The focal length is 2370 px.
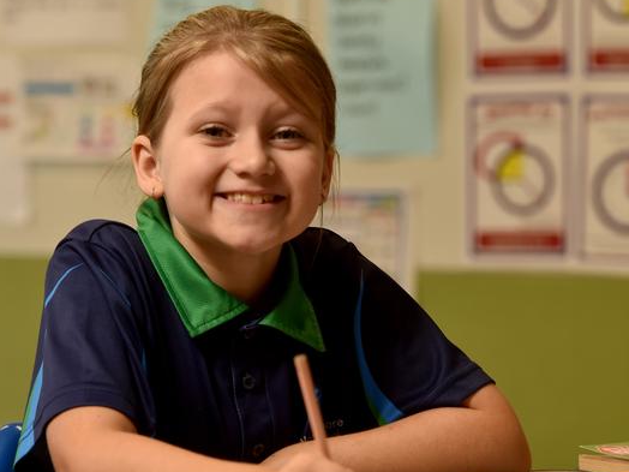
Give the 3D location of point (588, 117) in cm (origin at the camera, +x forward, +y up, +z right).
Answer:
(437, 22, 50)

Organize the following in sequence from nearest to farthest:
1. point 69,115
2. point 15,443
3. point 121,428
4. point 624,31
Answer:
1. point 121,428
2. point 15,443
3. point 624,31
4. point 69,115

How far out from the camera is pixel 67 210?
518 cm

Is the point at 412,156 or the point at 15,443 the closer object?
the point at 15,443

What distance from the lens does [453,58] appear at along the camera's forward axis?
14.9ft

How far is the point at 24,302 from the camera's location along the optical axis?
208 inches

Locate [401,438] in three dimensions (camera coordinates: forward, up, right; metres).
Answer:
(2.36, -0.20, 0.09)

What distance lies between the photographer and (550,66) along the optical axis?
174 inches

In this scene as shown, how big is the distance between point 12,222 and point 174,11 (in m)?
0.66

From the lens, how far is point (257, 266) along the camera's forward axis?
8.33 feet

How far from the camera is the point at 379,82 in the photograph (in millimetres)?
4685

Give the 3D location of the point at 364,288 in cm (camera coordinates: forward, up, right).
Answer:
(265, -6, 6)

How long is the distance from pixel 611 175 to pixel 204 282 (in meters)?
2.03

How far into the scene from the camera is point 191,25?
2.53 metres

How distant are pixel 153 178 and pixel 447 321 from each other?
2048 millimetres

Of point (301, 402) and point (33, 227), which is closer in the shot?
point (301, 402)

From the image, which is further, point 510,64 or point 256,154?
point 510,64

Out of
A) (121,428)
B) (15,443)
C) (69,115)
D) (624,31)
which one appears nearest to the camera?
(121,428)

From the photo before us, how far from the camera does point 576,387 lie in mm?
4410

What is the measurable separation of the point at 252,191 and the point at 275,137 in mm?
70

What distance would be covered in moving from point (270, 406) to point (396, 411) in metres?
0.18

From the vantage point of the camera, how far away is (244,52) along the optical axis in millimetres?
2390

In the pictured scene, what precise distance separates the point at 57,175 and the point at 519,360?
1265mm
